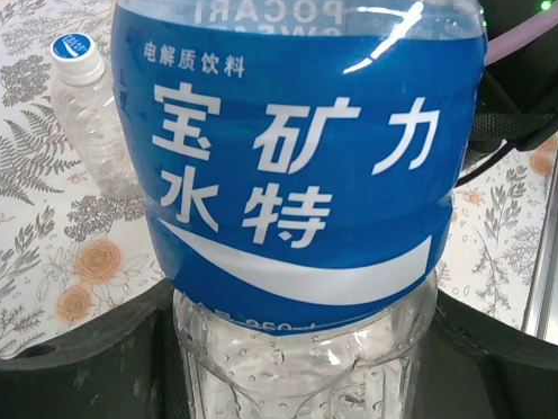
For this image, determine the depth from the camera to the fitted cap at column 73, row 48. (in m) 0.30 m
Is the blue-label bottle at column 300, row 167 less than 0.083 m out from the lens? Yes
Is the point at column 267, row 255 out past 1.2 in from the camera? Yes
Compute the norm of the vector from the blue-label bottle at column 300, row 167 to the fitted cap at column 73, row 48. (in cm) 30 cm
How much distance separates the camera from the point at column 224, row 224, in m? 0.07 m
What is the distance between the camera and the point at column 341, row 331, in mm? 81 mm
